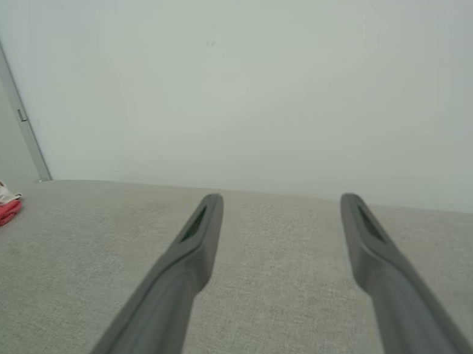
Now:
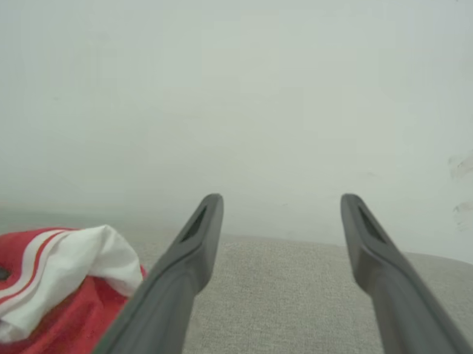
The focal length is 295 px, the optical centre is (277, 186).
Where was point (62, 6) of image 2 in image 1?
[182, 7]
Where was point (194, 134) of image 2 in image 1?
[300, 111]
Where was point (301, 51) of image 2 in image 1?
[409, 15]
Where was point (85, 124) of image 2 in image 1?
[204, 110]
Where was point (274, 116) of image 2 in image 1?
[379, 86]
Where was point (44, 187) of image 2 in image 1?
[171, 168]
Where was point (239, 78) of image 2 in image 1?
[343, 51]
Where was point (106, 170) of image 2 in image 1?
[221, 150]
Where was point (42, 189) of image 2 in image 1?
[170, 170]
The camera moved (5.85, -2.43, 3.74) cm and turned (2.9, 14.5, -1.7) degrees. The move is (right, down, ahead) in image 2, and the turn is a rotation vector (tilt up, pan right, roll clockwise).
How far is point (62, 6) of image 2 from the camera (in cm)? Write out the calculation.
In image 1: (182, 7)
Lens distortion: too large to triangulate
Depth by eye ~ 52.0 cm
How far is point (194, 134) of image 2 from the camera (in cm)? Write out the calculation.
In image 1: (300, 111)
Lens distortion: small
Without the rotation = (300, 111) rotated by (-2.9, -14.5, 1.7) degrees = (227, 126)
Parallax in x = 227 - 194 = 33 px
Pixels from centre = 227 - 277 = -50 px
Depth = (focal length * move right - pixels from centre * move ahead) / parallax = (295 * 5.85 - (-50) * 3.74) / 33 = (1725.75 - (-187)) / 33 = 1912.75 / 33 = 58.0 cm
